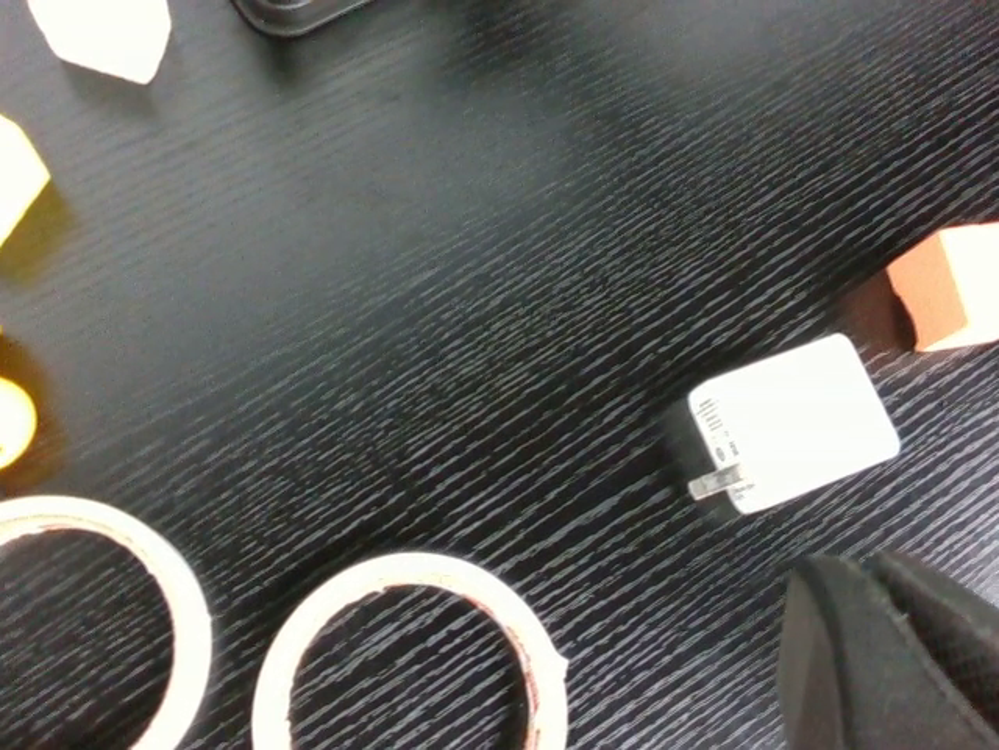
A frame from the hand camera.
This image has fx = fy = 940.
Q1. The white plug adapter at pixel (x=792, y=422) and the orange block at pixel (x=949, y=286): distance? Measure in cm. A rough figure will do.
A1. ~8 cm

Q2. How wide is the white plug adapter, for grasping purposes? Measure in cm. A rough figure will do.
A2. ~5 cm

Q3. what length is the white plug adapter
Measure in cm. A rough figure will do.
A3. ~7 cm

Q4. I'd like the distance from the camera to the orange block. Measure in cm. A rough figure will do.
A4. ~34 cm

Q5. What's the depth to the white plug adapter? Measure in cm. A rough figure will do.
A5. ~32 cm

